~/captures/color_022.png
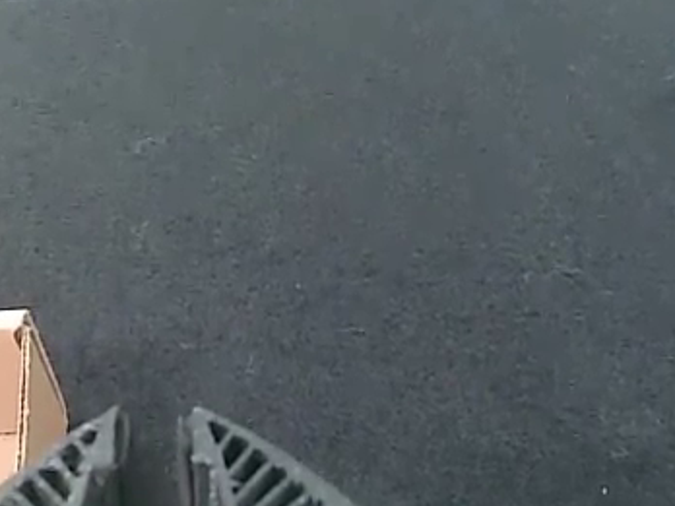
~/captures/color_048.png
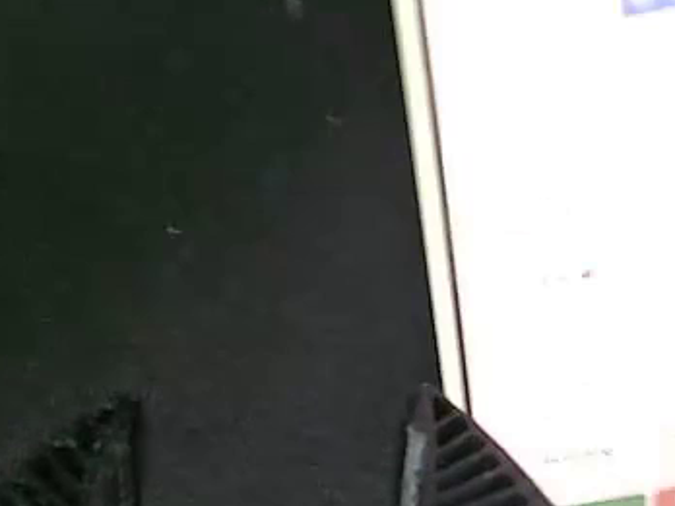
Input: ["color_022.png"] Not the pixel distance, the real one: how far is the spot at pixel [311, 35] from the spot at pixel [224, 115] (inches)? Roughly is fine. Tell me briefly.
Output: Looks like 2 inches.
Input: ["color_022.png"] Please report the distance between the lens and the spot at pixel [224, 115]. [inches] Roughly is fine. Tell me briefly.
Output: Maybe 14 inches.
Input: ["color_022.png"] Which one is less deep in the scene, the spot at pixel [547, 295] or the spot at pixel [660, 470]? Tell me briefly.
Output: The closer one is the spot at pixel [660, 470].
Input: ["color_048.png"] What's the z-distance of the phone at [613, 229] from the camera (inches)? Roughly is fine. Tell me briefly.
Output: That's 7 inches.
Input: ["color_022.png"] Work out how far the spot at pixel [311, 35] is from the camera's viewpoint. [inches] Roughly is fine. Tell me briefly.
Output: About 15 inches from the camera.
